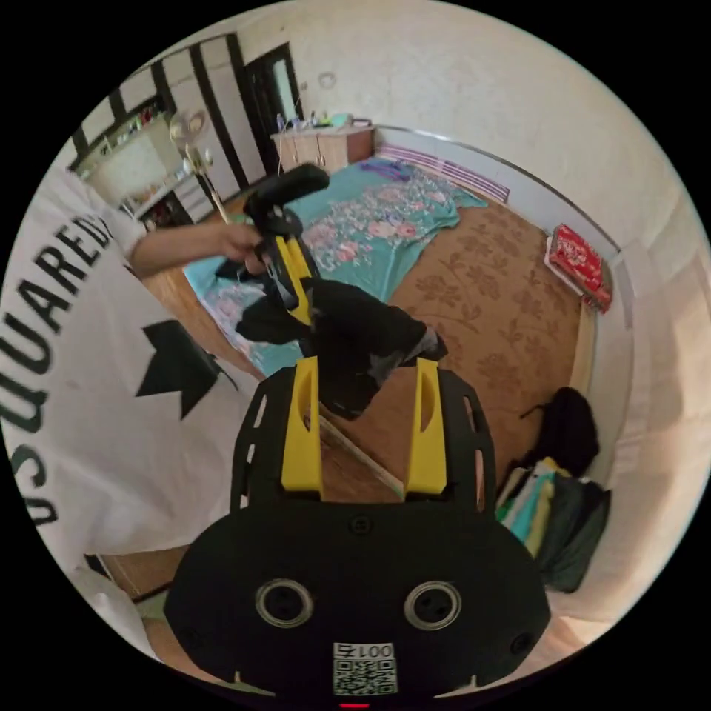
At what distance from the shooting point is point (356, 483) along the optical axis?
512mm

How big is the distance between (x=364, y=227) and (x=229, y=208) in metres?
2.196

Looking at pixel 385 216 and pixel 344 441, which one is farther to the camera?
pixel 385 216

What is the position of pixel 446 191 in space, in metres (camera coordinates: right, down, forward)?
(0.534, -1.027, 0.933)

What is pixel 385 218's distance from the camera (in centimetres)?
84.5

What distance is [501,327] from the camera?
2.089 feet

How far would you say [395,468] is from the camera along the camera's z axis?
1.686 feet

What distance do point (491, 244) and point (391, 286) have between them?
0.606 meters

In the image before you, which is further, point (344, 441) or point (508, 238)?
point (508, 238)

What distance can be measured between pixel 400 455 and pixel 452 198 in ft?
4.387

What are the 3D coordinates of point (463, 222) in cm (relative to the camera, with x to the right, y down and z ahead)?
(53.8, -71.0, 83.7)

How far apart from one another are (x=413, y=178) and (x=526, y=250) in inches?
33.03

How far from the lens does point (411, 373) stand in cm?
60.4

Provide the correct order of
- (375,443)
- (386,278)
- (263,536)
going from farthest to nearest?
(386,278), (375,443), (263,536)

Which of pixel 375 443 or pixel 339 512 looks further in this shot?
pixel 375 443

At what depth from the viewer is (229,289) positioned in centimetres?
75.2

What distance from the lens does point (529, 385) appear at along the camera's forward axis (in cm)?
56.2

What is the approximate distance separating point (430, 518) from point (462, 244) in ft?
3.410

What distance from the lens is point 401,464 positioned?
0.516 metres

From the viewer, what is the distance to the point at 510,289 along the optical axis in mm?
690

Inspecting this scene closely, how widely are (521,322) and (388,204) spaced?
2.801 feet

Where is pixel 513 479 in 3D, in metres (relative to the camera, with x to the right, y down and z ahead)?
(0.468, 0.350, 0.458)

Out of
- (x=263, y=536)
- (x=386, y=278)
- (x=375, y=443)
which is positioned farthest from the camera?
(x=386, y=278)
